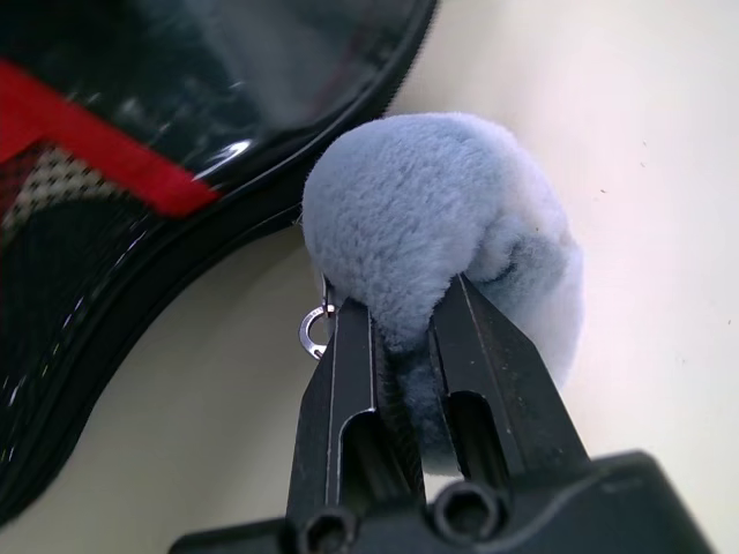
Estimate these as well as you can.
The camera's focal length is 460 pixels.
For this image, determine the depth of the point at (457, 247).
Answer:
Around 7.9 centimeters.
